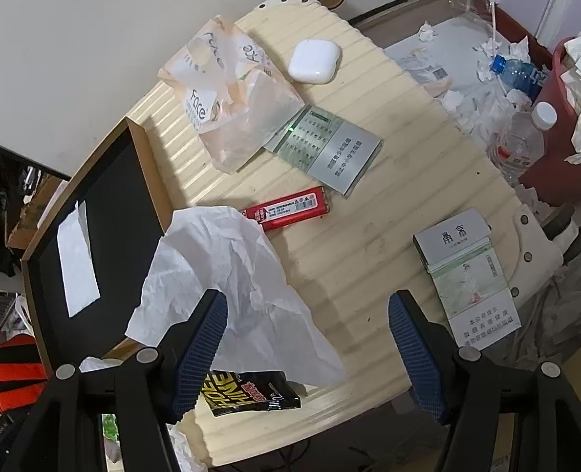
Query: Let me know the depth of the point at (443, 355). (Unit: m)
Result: 0.073 metres.
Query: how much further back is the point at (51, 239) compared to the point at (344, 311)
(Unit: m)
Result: 0.136 metres.
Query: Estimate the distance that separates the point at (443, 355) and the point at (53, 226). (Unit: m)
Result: 0.469 metres.
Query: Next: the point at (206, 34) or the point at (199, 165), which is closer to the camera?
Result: The point at (206, 34).
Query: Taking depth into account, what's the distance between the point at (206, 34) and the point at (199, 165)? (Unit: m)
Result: 0.122 metres.
